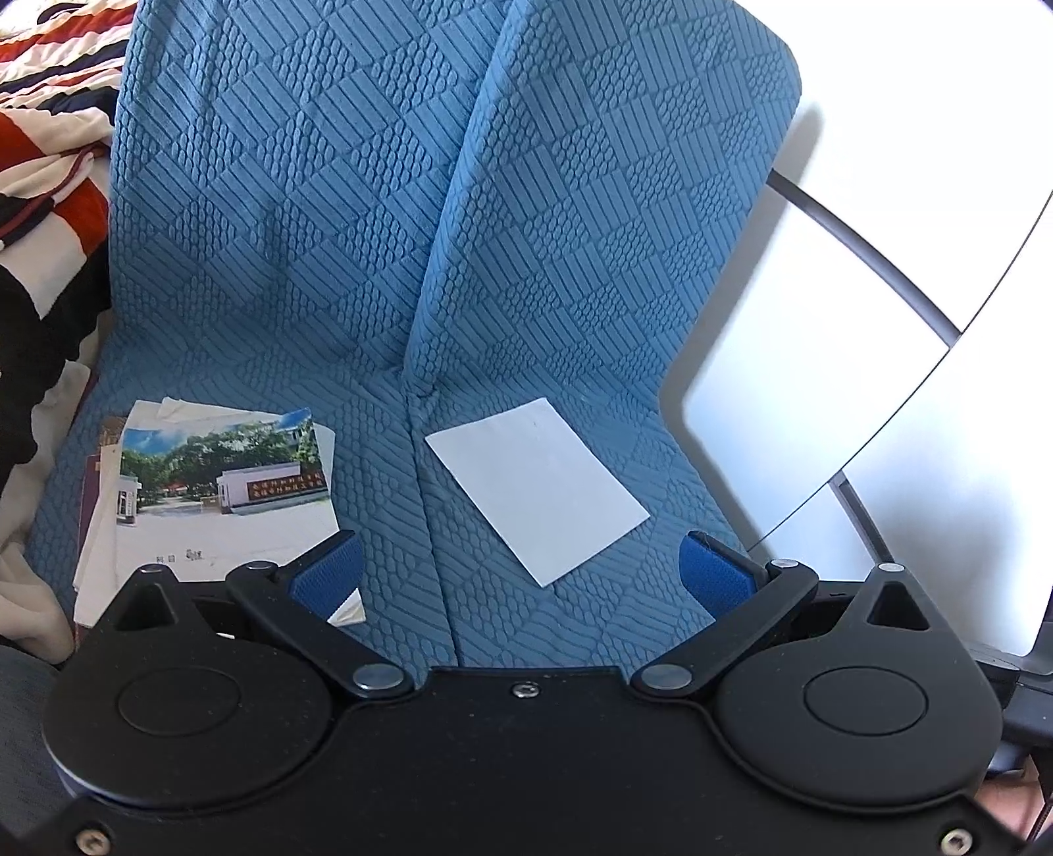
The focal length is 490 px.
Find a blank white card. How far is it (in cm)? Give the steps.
Position in the image: (538, 488)
Opposite edges: (488, 417), (597, 554)
Span in pixels = √((597 - 488)² + (554 - 417)²) = 175 px
Physical span ≈ 18.8 cm
Distance = focal length · physical span / span in pixels = 490 · 18.8 / 175 = 52.6 cm
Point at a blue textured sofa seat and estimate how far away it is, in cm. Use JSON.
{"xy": [409, 277], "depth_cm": 47.5}
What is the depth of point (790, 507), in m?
0.58
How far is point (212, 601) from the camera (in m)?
0.08
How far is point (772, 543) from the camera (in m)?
0.61
